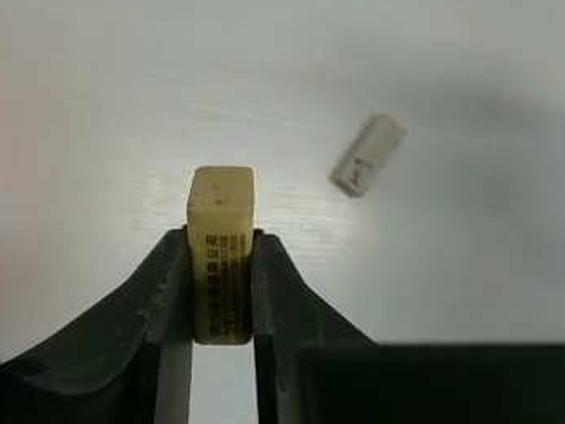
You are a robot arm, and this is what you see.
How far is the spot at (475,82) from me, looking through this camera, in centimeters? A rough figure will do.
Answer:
45 cm.
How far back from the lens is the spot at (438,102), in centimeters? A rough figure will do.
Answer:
44 cm.
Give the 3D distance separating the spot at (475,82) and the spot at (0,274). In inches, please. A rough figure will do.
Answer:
13 in.
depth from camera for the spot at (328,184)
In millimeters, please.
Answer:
406 mm.
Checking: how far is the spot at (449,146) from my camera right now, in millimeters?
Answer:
441 mm.
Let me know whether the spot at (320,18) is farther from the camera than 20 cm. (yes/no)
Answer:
Yes.
